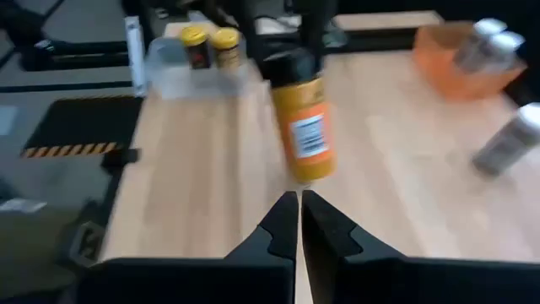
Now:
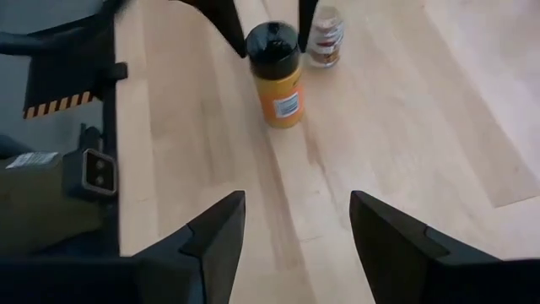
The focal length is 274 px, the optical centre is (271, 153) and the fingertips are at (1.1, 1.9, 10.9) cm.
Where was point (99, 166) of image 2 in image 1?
[89, 239]
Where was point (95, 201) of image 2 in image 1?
[74, 270]
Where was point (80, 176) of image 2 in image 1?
[70, 245]
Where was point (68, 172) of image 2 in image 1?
[63, 238]
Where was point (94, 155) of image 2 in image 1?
[89, 228]
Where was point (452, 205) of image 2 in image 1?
out of view
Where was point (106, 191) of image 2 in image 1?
[87, 262]
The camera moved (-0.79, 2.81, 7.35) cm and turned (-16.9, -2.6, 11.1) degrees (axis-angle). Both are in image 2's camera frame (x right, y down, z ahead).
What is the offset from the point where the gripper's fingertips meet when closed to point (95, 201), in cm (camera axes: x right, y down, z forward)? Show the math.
Match in image 1: (74, 270)
Lens distortion: small
Without the rotation = (74, 270) rotated by (16.9, 2.6, -11.1) degrees = (124, 211)
Parallax in x = 124 - 95 = 29 px
Pixels from centre = 124 - 271 = -147 px
Depth = (focal length × move right - pixels from centre × move ahead) / parallax = (274 × (-0.79) - (-147) × 7.35) / 29 = (-216.46 - (-1080.45)) / 29 = 863.99 / 29 = 29.8 cm
Right of the camera ≈ -19.3 cm
Down from the camera ≈ 5.3 cm
Offset = (right, down, depth) - fingertips = (-19.3, 5.3, 29.8) - (1.1, 1.9, 10.9) = (-20.4, 3.4, 18.9) cm
Between the fingers? no
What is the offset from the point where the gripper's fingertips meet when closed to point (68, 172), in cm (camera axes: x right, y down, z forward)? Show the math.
Match in image 1: (63, 238)
Lens distortion: small
Without the rotation = (63, 238) rotated by (16.9, 2.6, -11.1) degrees = (105, 187)
Parallax in x = 105 - 68 = 37 px
Pixels from centre = 105 - 271 = -166 px
Depth = (focal length × move right - pixels from centre × move ahead) / parallax = (274 × (-0.79) - (-166) × 7.35) / 37 = (-216.46 - (-1220.1)) / 37 = 1003.64 / 37 = 27.1 cm
Right of the camera ≈ -20.3 cm
Down from the camera ≈ 1.9 cm
Offset = (right, down, depth) - fingertips = (-20.3, 1.9, 27.1) - (1.1, 1.9, 10.9) = (-21.4, 0.0, 16.2) cm
Between the fingers? no
